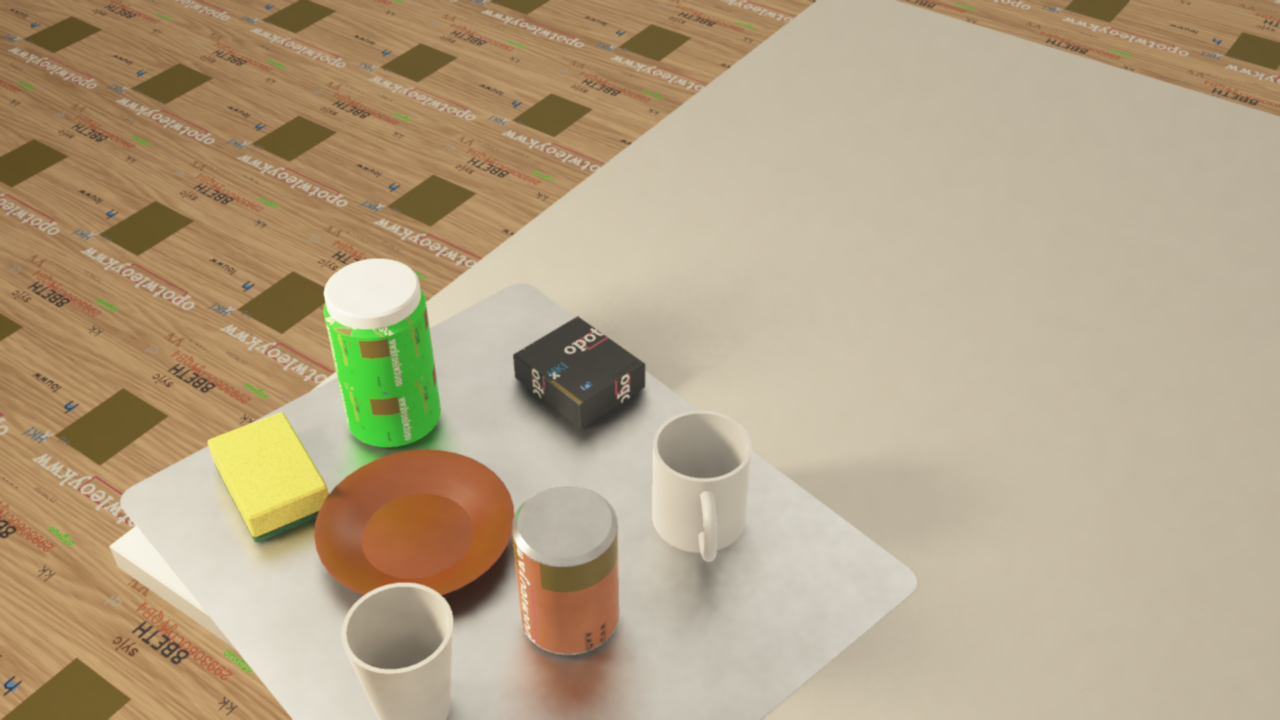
| camera range to the can at (x=567, y=569) | 36 inches |
| the box at (x=579, y=371) camera range | 46 inches |
| depth diff the point at (x=873, y=329) - the jar at (x=382, y=352) | 8 inches |
| the mug at (x=696, y=500) range from camera | 40 inches |
